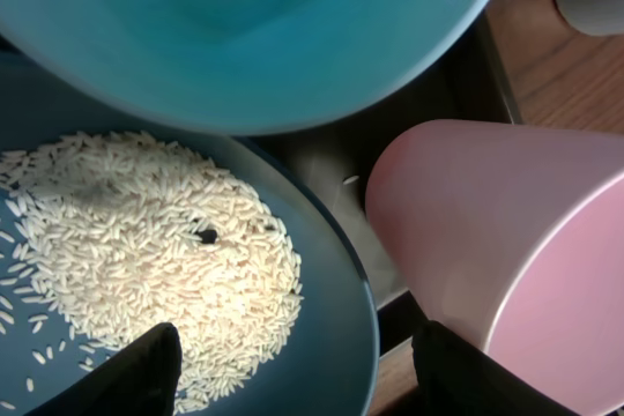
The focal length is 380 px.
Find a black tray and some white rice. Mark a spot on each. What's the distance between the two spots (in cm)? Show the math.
Black tray: pixel (327, 154), depth ~ 14.2 cm
White rice: pixel (119, 195), depth ~ 12.7 cm
Offset across the image ~ 7.3 cm
Depth offset = 14.2 - 12.7 = 1.5 cm
Distance = sqrt(offset across the image**2 + depth offset**2) = sqrt(7.3**2 + 1.5**2) = 7.5 cm
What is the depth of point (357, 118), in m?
0.139
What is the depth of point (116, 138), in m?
0.120
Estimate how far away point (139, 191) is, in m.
0.126
